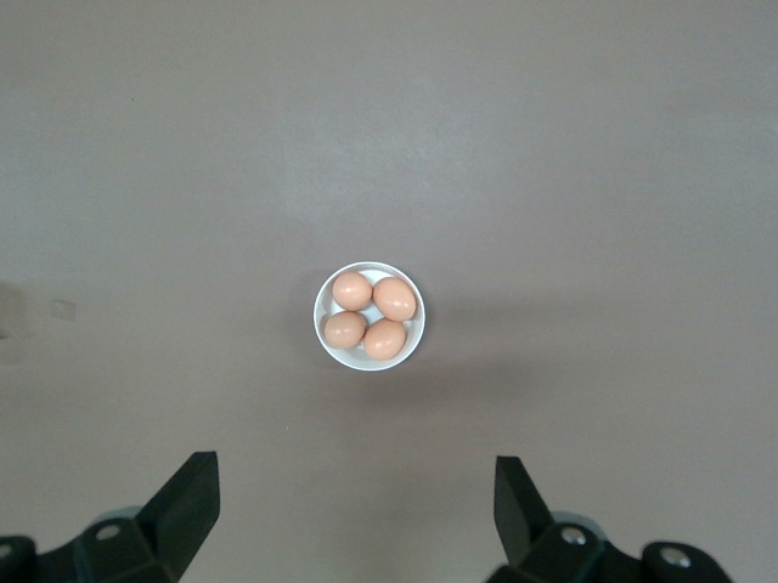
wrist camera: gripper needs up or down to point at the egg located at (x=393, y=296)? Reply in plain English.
Camera frame says up.
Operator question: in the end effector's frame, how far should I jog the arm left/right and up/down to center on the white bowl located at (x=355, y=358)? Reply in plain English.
You'd move 0.026m left and 0.053m down.
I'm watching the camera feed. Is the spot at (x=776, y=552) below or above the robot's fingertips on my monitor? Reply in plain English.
The spot at (x=776, y=552) appears below the robot's fingertips in the photo.
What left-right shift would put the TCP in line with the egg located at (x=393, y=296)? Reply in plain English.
It comes to 0.015m right.
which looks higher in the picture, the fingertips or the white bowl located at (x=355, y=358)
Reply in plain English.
The white bowl located at (x=355, y=358) is higher in the picture.
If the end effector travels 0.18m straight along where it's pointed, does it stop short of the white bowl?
Yes.
